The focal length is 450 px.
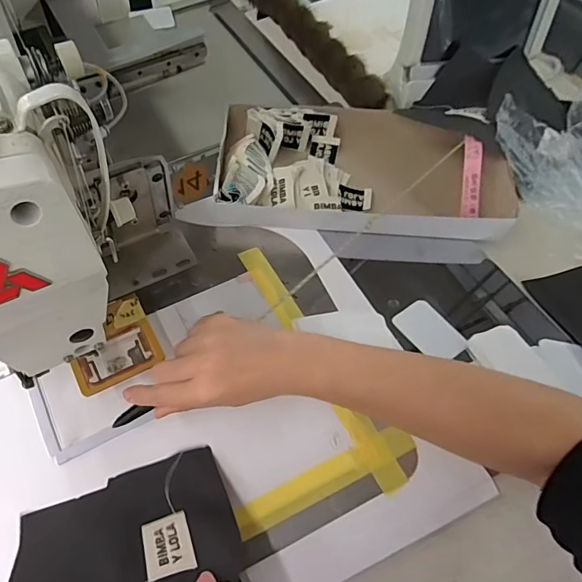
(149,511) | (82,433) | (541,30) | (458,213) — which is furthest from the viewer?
(541,30)

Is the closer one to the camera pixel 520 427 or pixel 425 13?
pixel 520 427

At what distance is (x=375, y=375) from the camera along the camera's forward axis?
36.1 cm

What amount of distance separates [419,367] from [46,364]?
11.02 inches

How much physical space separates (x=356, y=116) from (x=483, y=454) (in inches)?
15.47

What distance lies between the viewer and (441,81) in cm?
61.2

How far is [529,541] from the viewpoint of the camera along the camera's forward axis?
399mm

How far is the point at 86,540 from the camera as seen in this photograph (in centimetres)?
30.5

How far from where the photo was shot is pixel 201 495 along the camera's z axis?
1.137 feet

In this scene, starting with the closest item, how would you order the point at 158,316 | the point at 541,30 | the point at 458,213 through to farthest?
the point at 158,316, the point at 458,213, the point at 541,30

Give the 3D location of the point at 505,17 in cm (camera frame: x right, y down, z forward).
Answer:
(23.8, -31.6, 60.7)

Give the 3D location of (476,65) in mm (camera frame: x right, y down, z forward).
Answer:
(206, -262, 602)

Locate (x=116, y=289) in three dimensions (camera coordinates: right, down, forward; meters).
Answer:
(-0.170, 0.000, 0.412)

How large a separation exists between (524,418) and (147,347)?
0.295m

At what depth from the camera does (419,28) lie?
58.7 centimetres

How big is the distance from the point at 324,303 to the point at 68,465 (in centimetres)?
28.5

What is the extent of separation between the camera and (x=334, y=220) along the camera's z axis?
51.3 cm

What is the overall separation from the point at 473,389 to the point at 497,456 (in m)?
0.049

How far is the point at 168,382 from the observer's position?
0.327 m

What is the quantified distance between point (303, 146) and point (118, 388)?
35.7 centimetres

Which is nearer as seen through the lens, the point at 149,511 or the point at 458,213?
the point at 149,511

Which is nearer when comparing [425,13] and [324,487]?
[324,487]

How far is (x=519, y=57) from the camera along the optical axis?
0.618 metres
